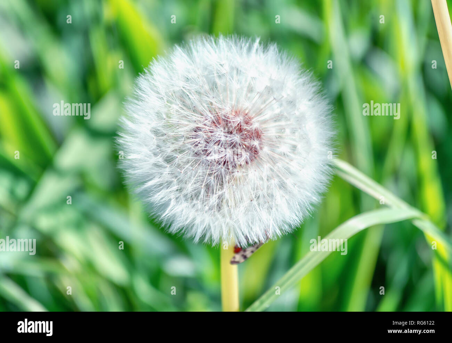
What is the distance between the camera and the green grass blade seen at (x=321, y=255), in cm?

Approx. 7.7 cm.

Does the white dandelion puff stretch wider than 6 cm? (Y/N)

N.

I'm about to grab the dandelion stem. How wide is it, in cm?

Approx. 0.4 cm.

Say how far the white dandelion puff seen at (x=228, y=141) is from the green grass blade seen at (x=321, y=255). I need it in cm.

Approx. 3.2 cm.

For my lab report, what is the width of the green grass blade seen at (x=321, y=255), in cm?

Approx. 0.3 cm.

